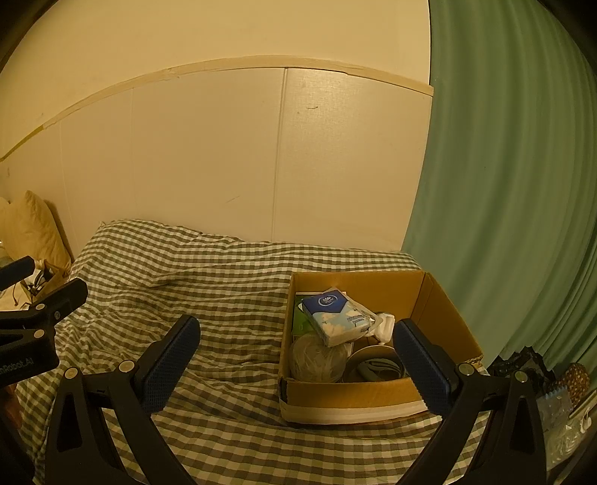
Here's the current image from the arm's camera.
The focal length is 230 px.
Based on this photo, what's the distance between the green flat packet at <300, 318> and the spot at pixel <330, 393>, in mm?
Estimated: 112mm.

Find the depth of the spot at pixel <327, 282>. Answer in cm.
I'd say 32.4cm.

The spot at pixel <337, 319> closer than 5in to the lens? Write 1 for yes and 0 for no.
0

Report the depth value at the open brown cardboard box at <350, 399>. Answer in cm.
Its depth is about 16.4cm.

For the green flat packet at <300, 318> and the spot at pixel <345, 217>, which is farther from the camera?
That's the spot at pixel <345, 217>.

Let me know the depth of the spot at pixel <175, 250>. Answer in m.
Roughly 0.472m.

